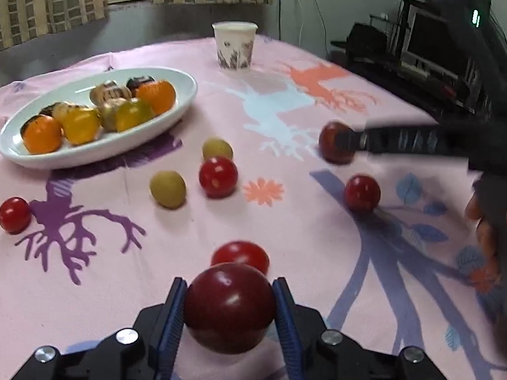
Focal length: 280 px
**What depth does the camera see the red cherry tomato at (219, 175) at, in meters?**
0.205

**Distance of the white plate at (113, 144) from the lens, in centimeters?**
21.8

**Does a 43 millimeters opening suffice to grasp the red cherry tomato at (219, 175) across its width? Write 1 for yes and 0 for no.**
1

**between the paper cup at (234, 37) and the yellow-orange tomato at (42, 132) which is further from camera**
paper cup

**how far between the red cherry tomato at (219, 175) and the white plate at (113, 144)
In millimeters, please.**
96

